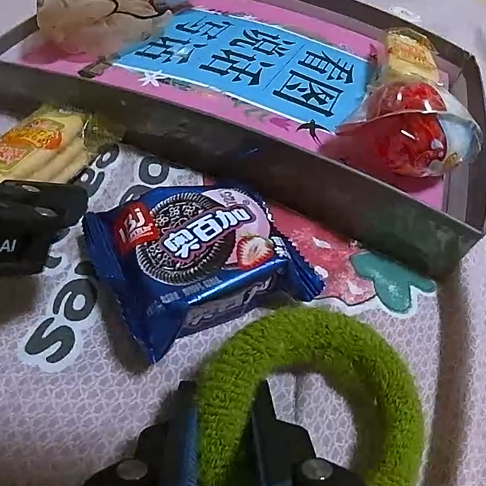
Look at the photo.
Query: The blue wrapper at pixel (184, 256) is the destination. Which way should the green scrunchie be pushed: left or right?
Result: left
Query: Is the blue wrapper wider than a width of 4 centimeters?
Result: yes
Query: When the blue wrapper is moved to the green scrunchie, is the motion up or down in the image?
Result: down
